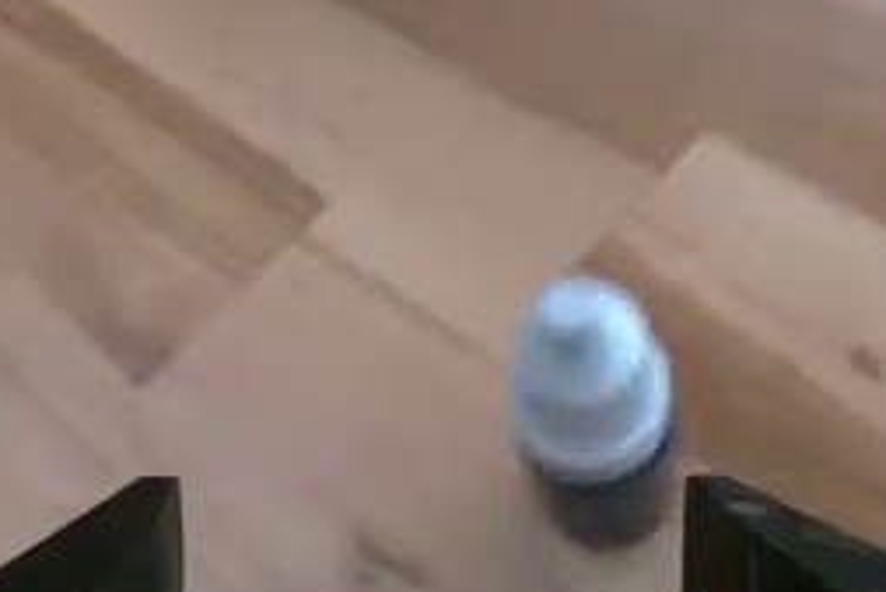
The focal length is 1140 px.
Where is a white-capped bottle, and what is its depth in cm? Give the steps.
Position in the image: (593, 415)
Endpoints: (513, 415), (670, 408)
Span in pixels = √((670 - 513)² + (415 - 408)²) = 157 px
Actual span ≈ 1.7 cm
Depth = focal length · actual span / span in pixels = 1140 · 1.7 / 157 = 12.3 cm
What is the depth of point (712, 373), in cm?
15.5
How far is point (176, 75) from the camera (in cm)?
21.0
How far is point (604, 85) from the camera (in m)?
0.183
